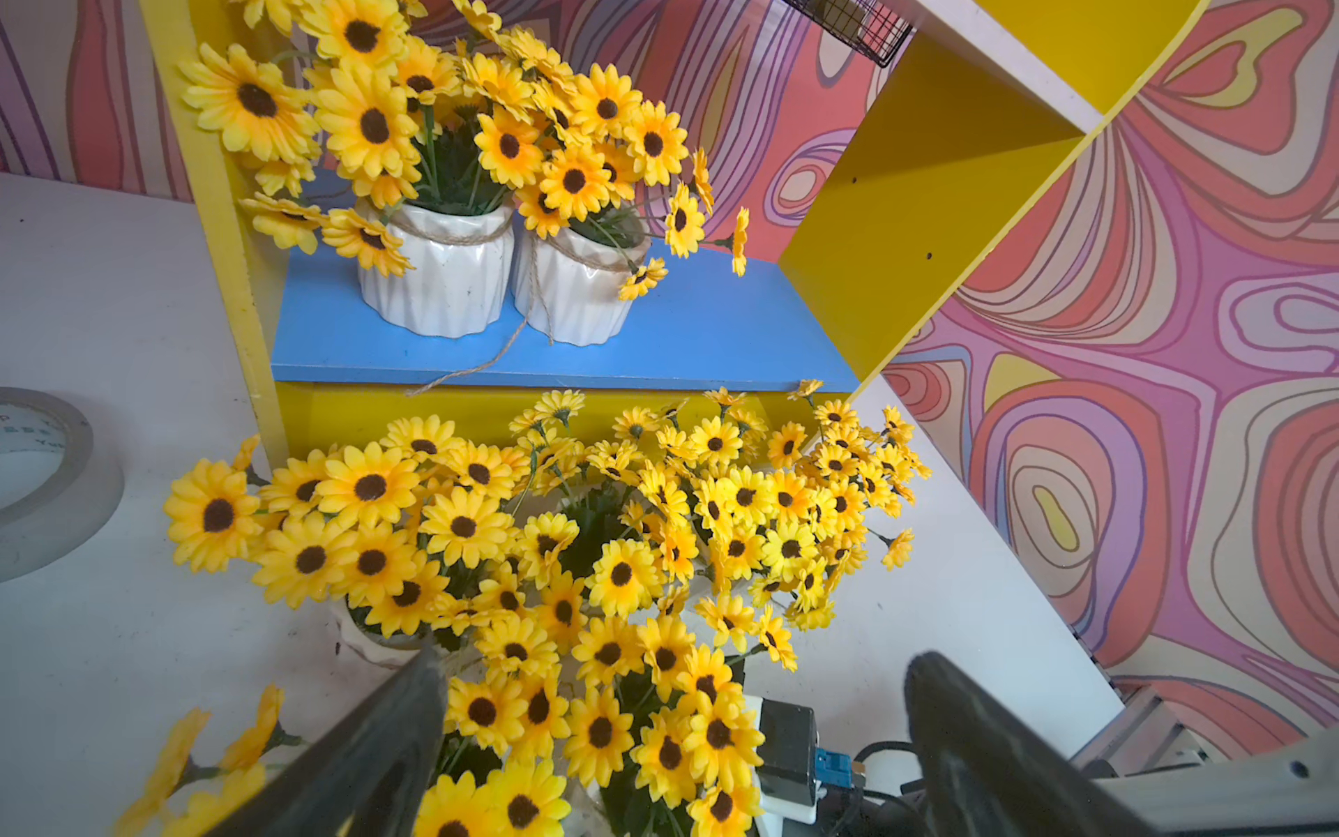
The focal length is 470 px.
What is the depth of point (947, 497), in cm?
69.7
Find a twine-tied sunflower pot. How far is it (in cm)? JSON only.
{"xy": [443, 300], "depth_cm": 28.5}
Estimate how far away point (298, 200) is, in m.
0.199
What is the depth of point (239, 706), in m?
0.268
